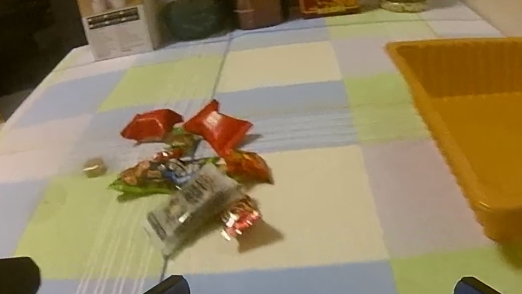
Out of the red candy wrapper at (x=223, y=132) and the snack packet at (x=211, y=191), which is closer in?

the snack packet

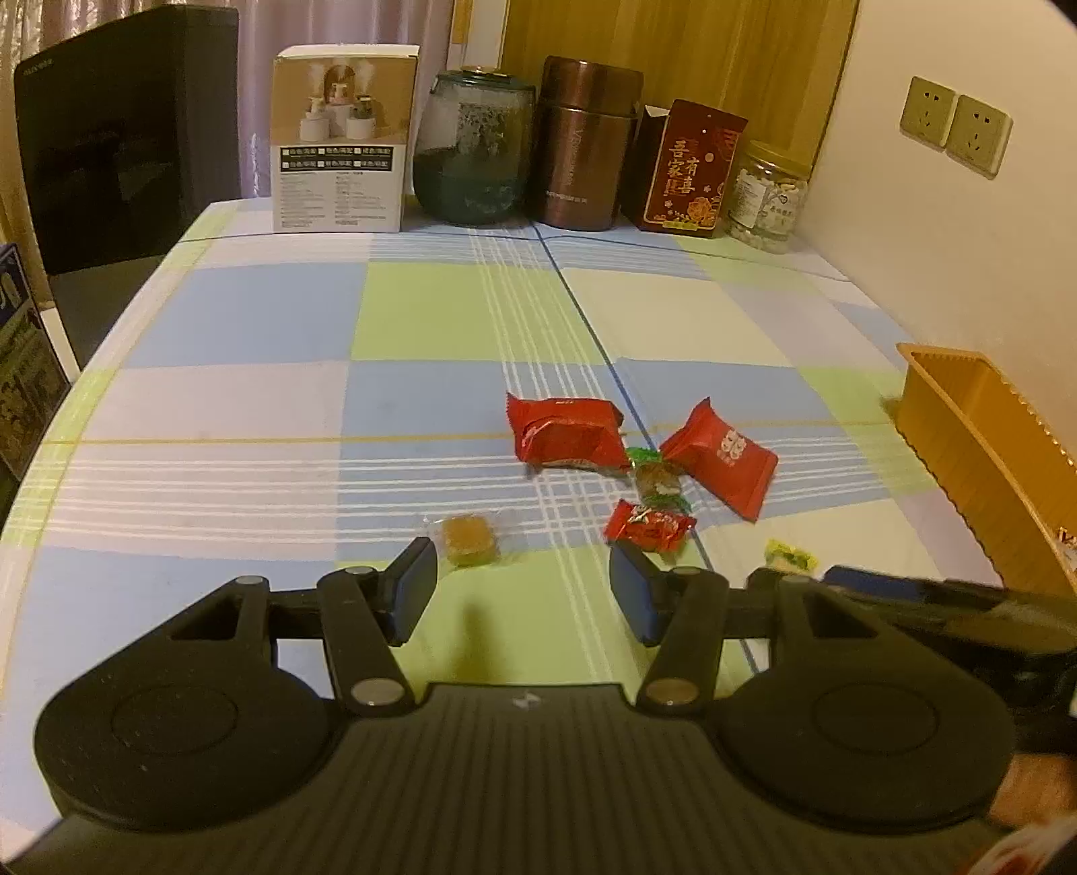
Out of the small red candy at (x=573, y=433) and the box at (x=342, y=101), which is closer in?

the small red candy

